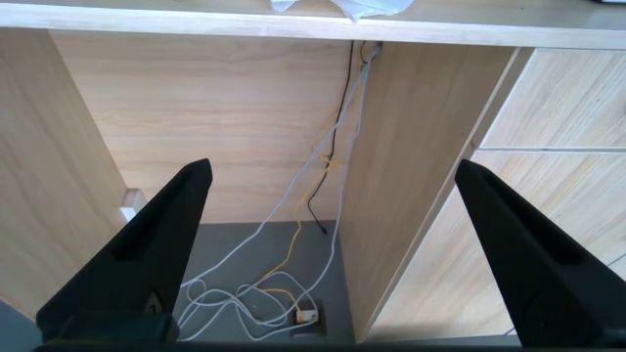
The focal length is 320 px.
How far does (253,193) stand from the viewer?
3.699 ft

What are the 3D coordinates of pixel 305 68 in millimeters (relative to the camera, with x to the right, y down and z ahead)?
(-16, -289, 813)

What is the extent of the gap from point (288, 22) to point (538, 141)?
1.039ft

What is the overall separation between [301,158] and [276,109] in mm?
195

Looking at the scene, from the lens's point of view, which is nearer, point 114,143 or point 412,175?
point 412,175

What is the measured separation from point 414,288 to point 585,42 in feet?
1.665

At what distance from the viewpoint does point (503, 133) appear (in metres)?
0.369

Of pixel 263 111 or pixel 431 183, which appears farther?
pixel 263 111

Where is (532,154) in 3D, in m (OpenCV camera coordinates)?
(0.266, -0.038, 0.393)

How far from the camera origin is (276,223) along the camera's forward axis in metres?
1.234

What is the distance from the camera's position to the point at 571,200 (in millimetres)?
472

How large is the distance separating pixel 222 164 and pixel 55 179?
0.419 meters

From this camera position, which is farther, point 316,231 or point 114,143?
point 316,231

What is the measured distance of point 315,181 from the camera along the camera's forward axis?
3.619 ft

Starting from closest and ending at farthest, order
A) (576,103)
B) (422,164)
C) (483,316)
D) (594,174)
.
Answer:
(576,103) < (594,174) < (422,164) < (483,316)

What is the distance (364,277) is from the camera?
2.959ft

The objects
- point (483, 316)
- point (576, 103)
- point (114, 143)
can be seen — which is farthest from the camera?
point (114, 143)

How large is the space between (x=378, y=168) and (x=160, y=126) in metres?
0.606

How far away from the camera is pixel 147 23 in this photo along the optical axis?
250 mm

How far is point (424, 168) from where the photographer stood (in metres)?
0.532

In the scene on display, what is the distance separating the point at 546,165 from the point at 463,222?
5.46 inches

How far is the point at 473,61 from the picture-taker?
0.394 metres

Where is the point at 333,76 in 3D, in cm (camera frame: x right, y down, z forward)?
(5.3, -27.6, 83.1)
